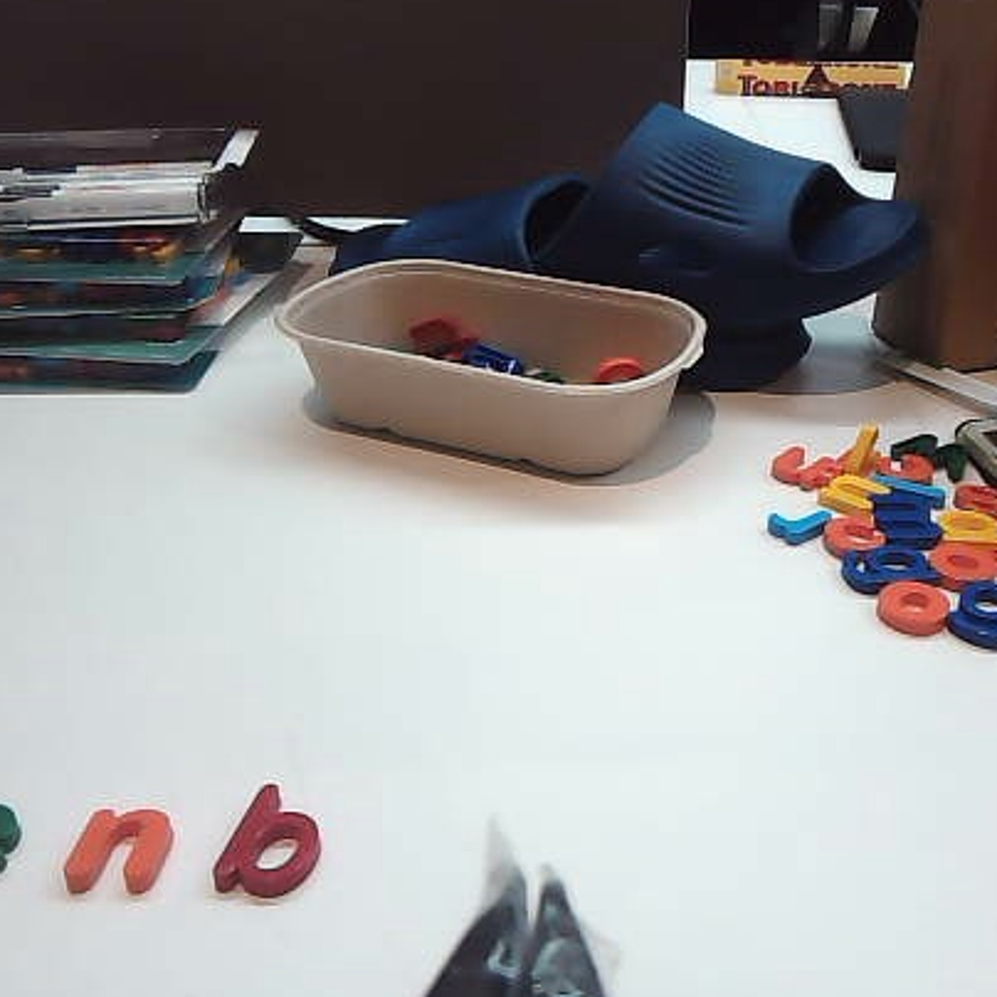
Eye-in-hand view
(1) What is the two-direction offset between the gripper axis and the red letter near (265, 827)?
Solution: left: 9.1 centimeters, down: 15.3 centimeters
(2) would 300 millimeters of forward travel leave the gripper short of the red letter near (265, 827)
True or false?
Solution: false
